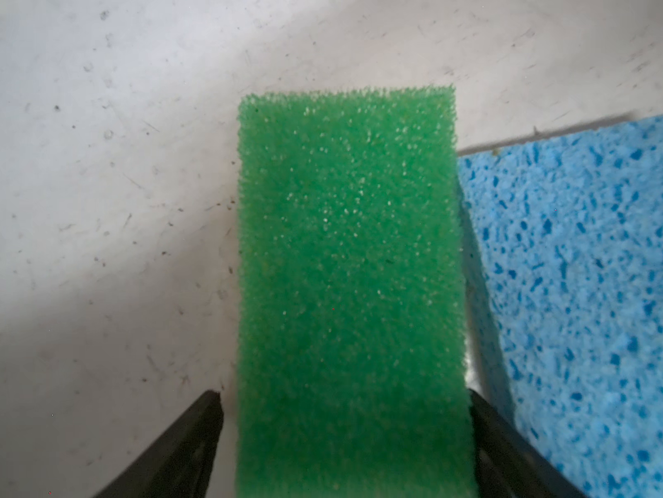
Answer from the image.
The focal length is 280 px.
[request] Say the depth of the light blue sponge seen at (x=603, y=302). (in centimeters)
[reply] From the lens, the light blue sponge seen at (x=603, y=302) is about 8.4 centimeters away.
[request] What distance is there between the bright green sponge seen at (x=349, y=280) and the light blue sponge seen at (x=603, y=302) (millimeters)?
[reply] The actual distance between the bright green sponge seen at (x=349, y=280) and the light blue sponge seen at (x=603, y=302) is close to 79 millimeters.
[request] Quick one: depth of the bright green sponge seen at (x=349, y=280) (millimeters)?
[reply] The camera sees the bright green sponge seen at (x=349, y=280) at a depth of 80 millimeters.
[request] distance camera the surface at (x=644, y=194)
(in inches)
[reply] From where the picture was taken, the surface at (x=644, y=194) is about 3.4 inches away.
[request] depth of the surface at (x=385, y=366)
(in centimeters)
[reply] The distance from the camera to the surface at (x=385, y=366) is 7.7 centimeters.
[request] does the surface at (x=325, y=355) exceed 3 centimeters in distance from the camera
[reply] yep
